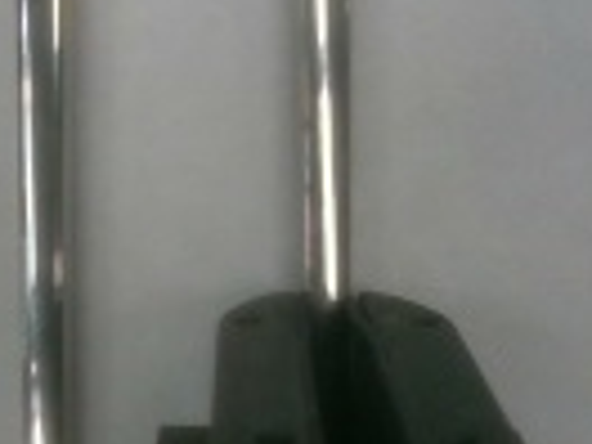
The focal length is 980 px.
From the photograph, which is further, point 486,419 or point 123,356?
point 123,356

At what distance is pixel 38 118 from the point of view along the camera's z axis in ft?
0.35

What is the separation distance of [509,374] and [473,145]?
1.02 inches

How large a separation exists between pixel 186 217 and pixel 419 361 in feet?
0.12

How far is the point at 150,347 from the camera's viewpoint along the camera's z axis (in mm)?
109

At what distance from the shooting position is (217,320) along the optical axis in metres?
0.11

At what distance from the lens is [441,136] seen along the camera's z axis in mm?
109

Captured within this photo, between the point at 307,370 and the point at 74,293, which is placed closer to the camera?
the point at 307,370

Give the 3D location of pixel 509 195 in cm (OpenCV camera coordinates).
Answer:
(2.3, -0.3, 10.9)

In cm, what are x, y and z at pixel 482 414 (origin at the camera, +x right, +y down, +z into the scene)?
(1.4, 1.5, 7.5)

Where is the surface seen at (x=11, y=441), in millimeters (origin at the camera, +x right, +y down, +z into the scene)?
(-33, 25, 109)

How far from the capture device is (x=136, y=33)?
107 mm

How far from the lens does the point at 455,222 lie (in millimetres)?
109

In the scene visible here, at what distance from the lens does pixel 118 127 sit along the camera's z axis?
10.8 centimetres

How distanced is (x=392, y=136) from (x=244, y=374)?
0.04m

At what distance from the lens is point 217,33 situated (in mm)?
108

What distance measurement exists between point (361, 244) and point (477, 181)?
14 millimetres

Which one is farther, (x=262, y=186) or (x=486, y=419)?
(x=262, y=186)

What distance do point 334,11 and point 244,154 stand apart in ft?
0.06

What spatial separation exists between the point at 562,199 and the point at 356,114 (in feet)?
0.08

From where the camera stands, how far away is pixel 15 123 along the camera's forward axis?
0.11 meters
